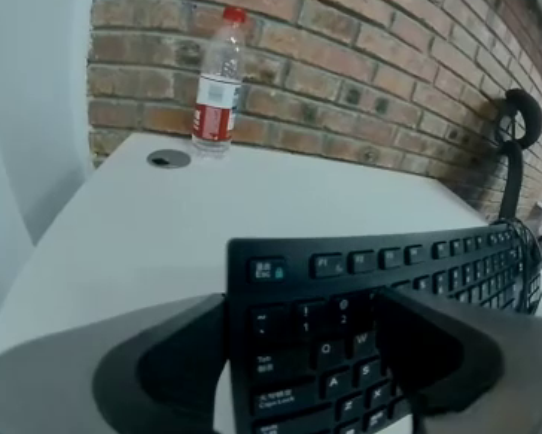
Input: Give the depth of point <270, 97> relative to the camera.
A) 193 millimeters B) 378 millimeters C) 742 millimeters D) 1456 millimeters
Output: B)
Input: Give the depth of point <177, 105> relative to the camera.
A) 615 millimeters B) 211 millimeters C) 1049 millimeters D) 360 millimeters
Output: D)
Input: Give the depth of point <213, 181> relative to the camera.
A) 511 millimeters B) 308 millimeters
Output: B)
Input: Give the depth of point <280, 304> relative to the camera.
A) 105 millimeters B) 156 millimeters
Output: A)
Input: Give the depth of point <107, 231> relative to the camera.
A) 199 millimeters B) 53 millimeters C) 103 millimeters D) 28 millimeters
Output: A)
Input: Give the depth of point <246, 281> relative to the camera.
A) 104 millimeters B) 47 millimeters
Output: A)
